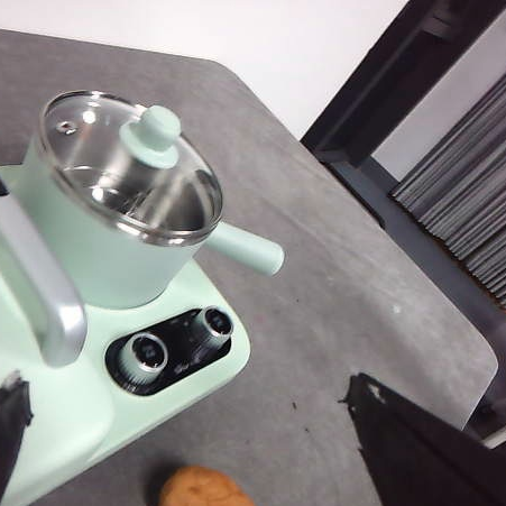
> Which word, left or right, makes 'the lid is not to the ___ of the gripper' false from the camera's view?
left
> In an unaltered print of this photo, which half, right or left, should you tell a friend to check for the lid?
left
